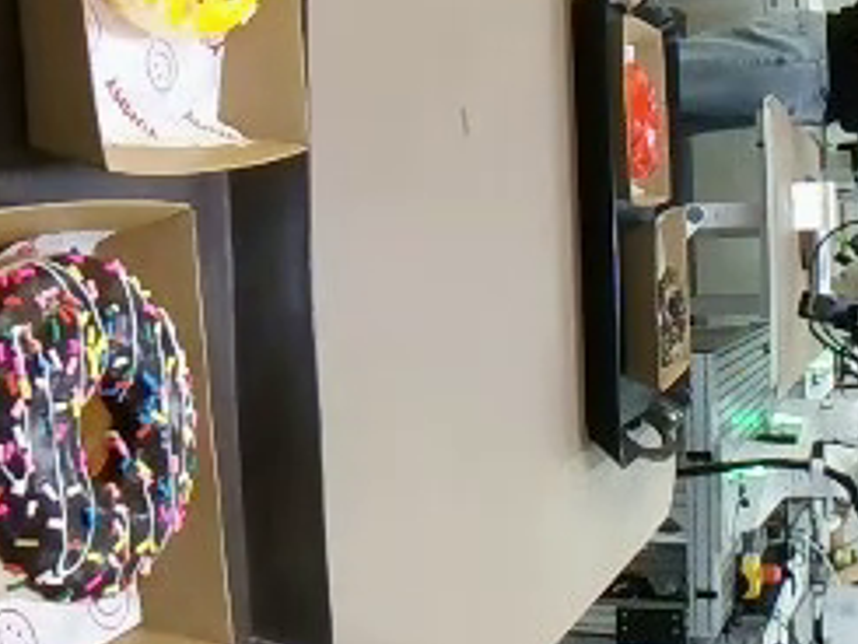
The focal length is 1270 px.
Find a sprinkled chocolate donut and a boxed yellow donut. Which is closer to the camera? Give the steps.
Sprinkled chocolate donut: pixel (57, 337), depth ~ 30.3 cm
Boxed yellow donut: pixel (159, 15), depth ~ 36.7 cm
Depths: 30.3 < 36.7
Closer to the camera: sprinkled chocolate donut
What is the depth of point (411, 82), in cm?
64.0
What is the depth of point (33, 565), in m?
0.296
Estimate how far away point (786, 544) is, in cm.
298.2
